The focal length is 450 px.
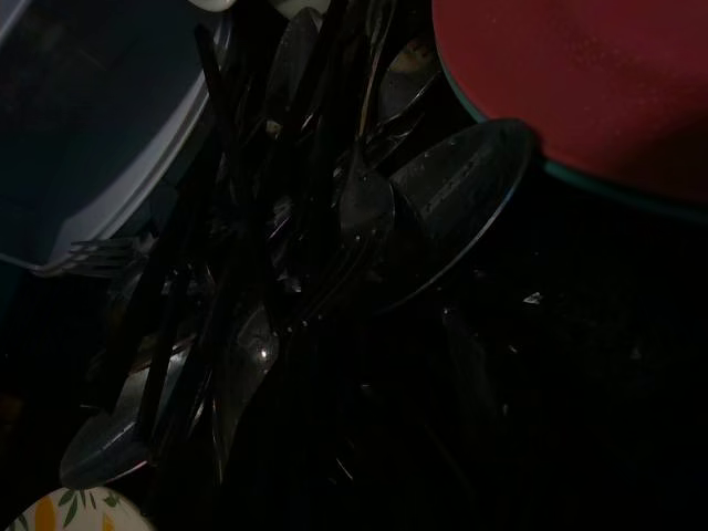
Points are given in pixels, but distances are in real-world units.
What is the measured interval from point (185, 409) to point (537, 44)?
0.155 metres

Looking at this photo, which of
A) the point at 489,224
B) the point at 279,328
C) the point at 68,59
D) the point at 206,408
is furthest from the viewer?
the point at 68,59

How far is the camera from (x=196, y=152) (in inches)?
9.79

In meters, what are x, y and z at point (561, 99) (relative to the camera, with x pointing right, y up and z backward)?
(0.051, 0.040, -0.111)

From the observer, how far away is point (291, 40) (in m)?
0.209

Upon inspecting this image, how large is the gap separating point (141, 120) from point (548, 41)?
210mm

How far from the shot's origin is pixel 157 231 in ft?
0.721

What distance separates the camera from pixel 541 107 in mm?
111

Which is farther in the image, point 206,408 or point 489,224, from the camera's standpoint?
point 206,408

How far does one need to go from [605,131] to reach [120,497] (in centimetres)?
18.6

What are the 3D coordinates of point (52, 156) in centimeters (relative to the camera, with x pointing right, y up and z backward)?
(-15.8, 5.5, -23.5)

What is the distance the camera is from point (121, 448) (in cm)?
16.1

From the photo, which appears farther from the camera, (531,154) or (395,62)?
(395,62)

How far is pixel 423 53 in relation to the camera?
15.9 centimetres

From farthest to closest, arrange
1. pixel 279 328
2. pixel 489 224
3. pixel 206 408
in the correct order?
pixel 206 408 → pixel 279 328 → pixel 489 224

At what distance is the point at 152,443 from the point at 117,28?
0.199 m

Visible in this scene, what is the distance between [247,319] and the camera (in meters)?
0.147

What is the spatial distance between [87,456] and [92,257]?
126 mm

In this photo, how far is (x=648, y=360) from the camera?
0.092 m

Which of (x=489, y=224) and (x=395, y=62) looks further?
(x=395, y=62)

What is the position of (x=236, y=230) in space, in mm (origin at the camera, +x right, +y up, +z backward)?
(-46, 12, -174)

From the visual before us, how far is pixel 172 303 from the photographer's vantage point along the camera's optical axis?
0.574 ft

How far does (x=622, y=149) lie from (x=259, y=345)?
105 mm
